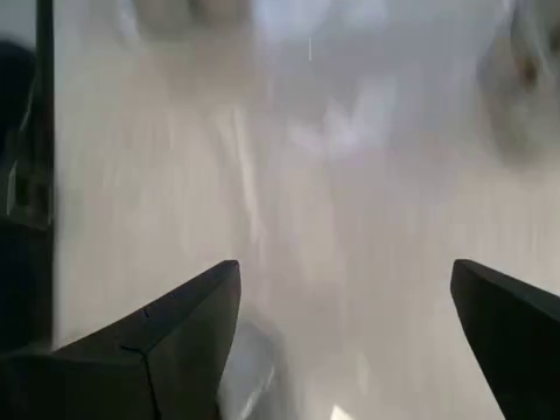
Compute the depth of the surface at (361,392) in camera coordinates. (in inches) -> ~12 in
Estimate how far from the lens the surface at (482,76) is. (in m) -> ~0.36 m
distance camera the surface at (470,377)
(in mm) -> ~296 mm
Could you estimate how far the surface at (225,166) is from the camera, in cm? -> ~37 cm
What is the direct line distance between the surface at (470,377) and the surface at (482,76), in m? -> ~0.29 m
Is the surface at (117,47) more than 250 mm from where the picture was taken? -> yes
